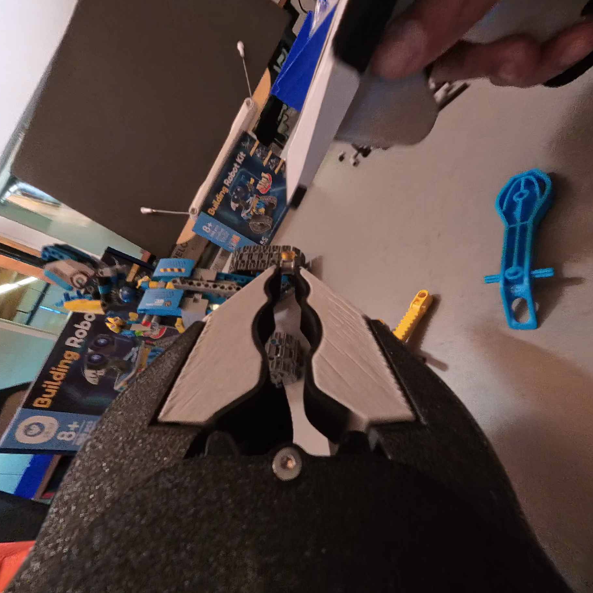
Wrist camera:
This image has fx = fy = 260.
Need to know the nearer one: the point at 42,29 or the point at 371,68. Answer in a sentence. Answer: Weighing the point at 42,29 against the point at 371,68 for camera distance, the nearer is the point at 371,68.
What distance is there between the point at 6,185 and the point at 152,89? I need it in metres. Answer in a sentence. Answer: In the real scene, the point at 6,185 and the point at 152,89 are separated by 4.047 m, point to point.
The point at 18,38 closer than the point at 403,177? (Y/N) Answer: N
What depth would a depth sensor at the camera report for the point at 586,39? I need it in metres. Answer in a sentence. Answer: From the viewpoint of this photo, the point at 586,39 is 0.109 m away.
